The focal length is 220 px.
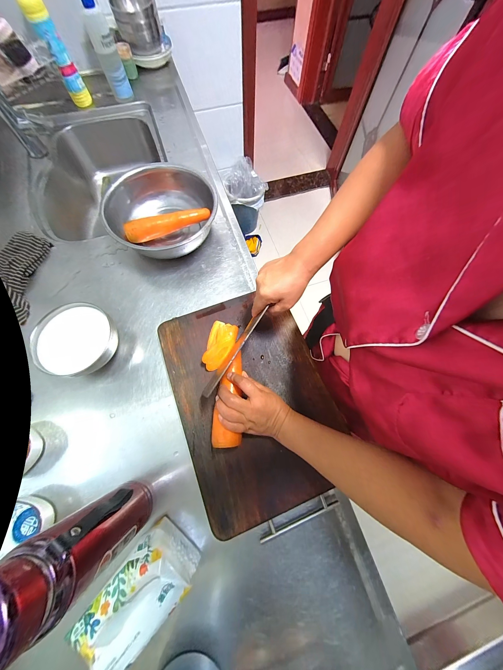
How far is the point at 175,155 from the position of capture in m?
0.70

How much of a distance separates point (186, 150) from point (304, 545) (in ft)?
3.46

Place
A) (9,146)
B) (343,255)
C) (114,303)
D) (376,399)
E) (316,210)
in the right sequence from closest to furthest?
(376,399) < (343,255) < (114,303) < (9,146) < (316,210)

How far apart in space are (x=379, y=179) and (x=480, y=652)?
2.388ft

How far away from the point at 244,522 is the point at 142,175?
772 mm

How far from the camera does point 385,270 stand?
0.21m

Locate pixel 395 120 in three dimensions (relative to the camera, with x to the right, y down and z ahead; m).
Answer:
(0.752, -1.122, 1.153)

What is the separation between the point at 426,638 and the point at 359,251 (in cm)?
66.1

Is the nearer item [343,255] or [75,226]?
[343,255]

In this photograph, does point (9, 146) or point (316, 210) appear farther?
point (316, 210)

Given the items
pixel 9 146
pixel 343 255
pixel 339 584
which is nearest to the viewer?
pixel 343 255

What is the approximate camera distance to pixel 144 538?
1.124 ft

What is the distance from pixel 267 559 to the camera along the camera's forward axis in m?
0.37

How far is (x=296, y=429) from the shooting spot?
344 millimetres

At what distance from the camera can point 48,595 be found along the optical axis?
7.82 inches

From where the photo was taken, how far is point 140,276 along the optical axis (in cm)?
53.8

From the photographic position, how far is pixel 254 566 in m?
0.36

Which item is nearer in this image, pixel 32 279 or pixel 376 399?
pixel 376 399

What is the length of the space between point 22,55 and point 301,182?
6.048 feet

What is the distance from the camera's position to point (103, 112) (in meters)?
0.76

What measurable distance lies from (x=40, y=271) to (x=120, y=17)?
0.91 meters

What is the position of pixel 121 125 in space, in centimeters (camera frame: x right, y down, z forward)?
(-46.4, -75.0, 78.7)

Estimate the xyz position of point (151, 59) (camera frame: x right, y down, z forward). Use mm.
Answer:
(-375, -1040, 830)
